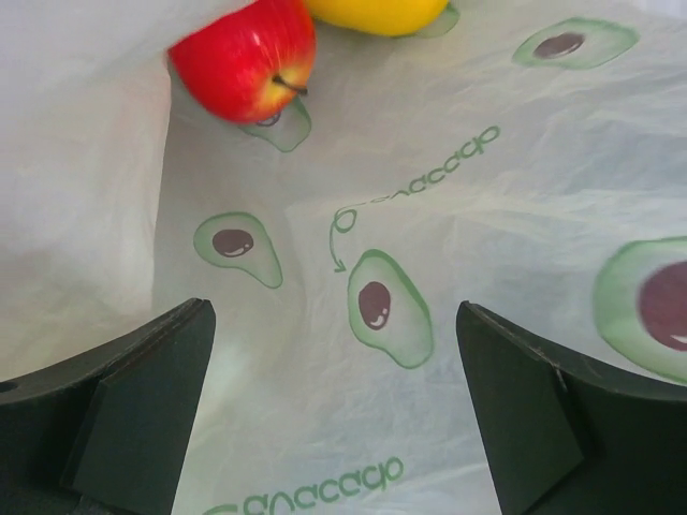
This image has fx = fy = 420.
* **3D dist point (539, 415) to point (147, 381):** 0.088 m
* **closest to lens, point (630, 496) or point (126, 425):** point (630, 496)
* **farther of point (73, 477) and point (147, 381):** point (147, 381)
* **camera-to-point (118, 442) distance:** 0.085 m
* **measured distance point (610, 374) to point (73, 477):** 0.101 m
